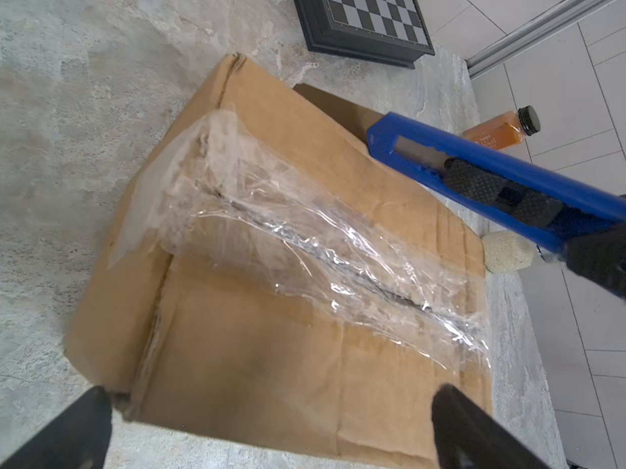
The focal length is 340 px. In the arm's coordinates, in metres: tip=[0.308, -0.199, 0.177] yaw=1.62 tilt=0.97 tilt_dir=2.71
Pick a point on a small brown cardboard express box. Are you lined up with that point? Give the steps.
Small brown cardboard express box: at (265, 373)
Spot straight below the gripper: (243, 399)
Error right in the image ~ 0.008 m
Error up in the image ~ 0.007 m
Image right, in the arm's axes = (cos(yaw), sin(yaw)) = (cos(1.62), sin(1.62)) = (-0.049, 0.999)
Image up, in the arm's axes = (-sin(yaw), cos(yaw)) = (-0.999, -0.049)
Move = error right * image right + error up * image up = 0.008 * (-0.049, 0.999) + 0.007 * (-0.999, -0.049) = (-0.007, 0.008) m
New position = tip + move = (0.308, -0.199) + (-0.007, 0.008) = (0.301, -0.191) m
Length of the move = sqrt((-0.007)**2 + 0.008**2) = 0.011 m
Lined up (within 0.02 m)? 0.011 < 0.02, so yes
